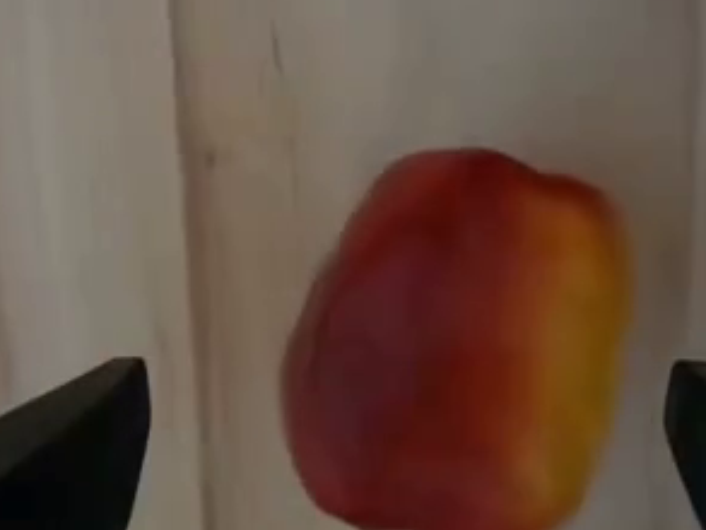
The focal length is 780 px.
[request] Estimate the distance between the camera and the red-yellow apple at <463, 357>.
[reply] 15.9 cm
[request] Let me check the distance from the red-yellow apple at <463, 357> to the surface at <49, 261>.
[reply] 15.7 cm
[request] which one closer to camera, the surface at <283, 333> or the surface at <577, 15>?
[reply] the surface at <577, 15>
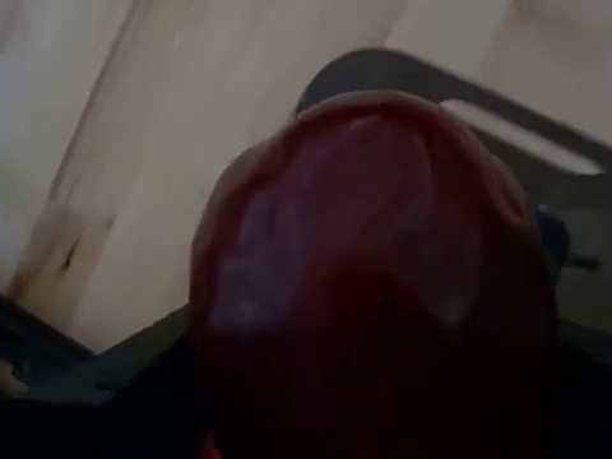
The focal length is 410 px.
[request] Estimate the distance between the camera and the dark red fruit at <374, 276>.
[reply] 6.4 cm
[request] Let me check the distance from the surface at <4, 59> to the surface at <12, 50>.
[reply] 0.7 cm
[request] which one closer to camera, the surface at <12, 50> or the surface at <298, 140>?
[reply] the surface at <298, 140>
